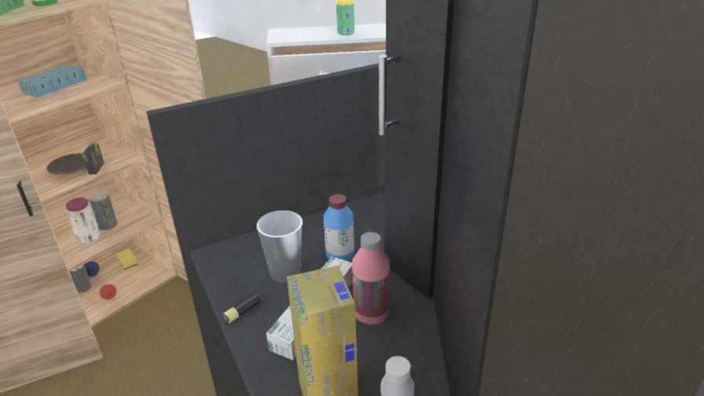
- hey which is further back, the surface at x=56, y=285 or the bottle at pixel x=371, y=280
- The surface at x=56, y=285.
- At what distance from the camera does the battery at pixel x=242, y=307 appear? (in inches) Roughly is fine.
- 36in.
- distance from the bottle at pixel x=371, y=280 to the battery at pixel x=242, y=307? (in inches) Roughly is fine.
- 9in.
- Depth reading at the cup at pixel x=281, y=247? (in inches) Roughly is fine.
- 37in.
- What is the depth value of the surface at x=6, y=152? (in inches) Roughly is fine.
- 58in.
- The surface at x=291, y=381 to the surface at x=56, y=285, how far? (in inches) Roughly is fine.
- 48in.
- What's the range from the camera to the surface at x=380, y=273? (in inches) Roughly is fine.
- 34in.
- Between the surface at x=317, y=377 and the surface at x=558, y=310, which is further from where the shot was taken?
- The surface at x=317, y=377.
